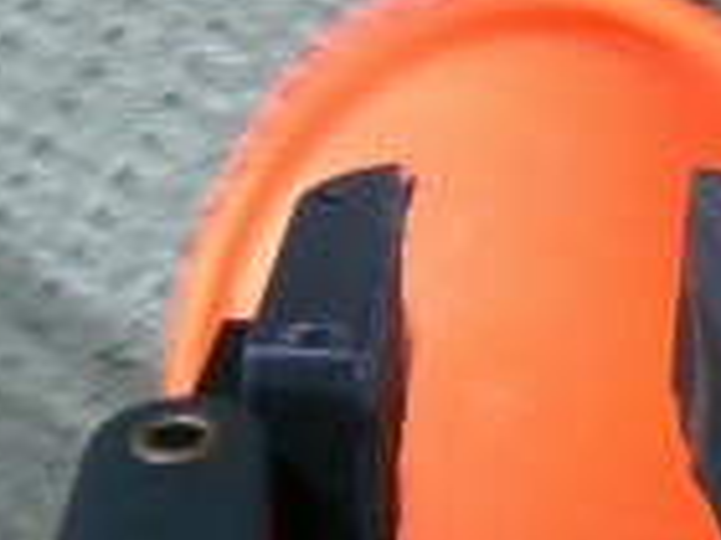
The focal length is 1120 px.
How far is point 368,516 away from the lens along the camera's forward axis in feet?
0.25

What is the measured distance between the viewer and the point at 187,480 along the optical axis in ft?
0.22

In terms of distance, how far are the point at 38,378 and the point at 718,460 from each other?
198 millimetres

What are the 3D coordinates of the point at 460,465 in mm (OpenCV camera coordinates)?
(19, 35, 207)

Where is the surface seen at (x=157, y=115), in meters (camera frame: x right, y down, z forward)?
(-0.047, -0.037, 0.264)

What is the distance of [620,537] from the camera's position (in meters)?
0.19

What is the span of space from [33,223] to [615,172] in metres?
0.14

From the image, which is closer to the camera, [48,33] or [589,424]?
[589,424]

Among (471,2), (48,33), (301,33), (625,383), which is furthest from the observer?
(48,33)

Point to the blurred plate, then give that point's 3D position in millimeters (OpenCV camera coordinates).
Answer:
(527, 84), at (33, -37, 217)

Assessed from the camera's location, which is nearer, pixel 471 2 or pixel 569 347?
pixel 569 347

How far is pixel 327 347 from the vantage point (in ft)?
0.24

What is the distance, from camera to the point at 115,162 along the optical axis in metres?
0.27

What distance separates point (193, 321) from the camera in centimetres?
24.2

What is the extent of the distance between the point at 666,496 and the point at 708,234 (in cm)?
11.0

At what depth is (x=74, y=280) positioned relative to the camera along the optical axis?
26.2 cm

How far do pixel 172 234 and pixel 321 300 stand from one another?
0.18 metres

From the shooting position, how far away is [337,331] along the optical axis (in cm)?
7.6
